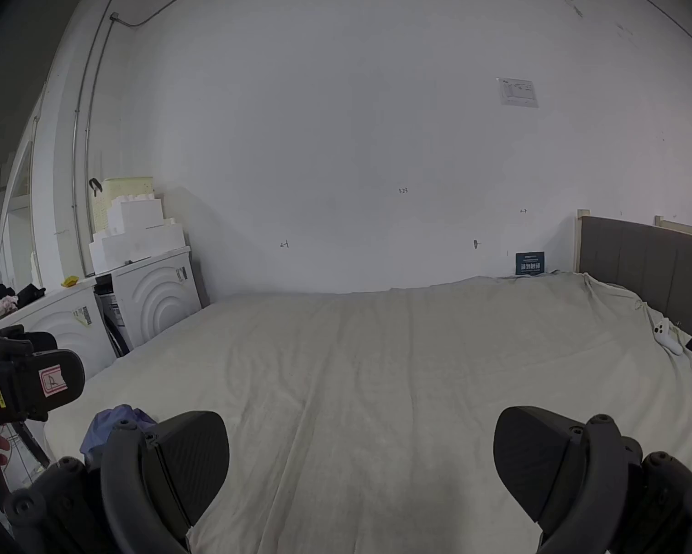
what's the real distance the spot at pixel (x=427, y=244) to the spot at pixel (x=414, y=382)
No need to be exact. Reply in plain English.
The distance separating the spot at pixel (x=427, y=244) and the spot at pixel (x=414, y=382) is roughly 832mm.
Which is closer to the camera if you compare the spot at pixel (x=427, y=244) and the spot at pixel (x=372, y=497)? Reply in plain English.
Checking the spot at pixel (x=427, y=244) against the spot at pixel (x=372, y=497), the one with less depth is the spot at pixel (x=372, y=497).
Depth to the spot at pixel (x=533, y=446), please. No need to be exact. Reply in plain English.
From where the picture was taken, the spot at pixel (x=533, y=446) is about 56mm away.
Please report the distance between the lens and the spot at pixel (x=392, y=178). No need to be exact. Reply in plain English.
In camera coordinates, the spot at pixel (x=392, y=178) has a depth of 1181mm.
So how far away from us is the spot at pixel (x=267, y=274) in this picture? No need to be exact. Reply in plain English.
The spot at pixel (x=267, y=274) has a depth from the camera of 1430mm.
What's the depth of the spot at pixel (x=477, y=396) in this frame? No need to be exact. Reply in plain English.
The depth of the spot at pixel (x=477, y=396) is 447mm.
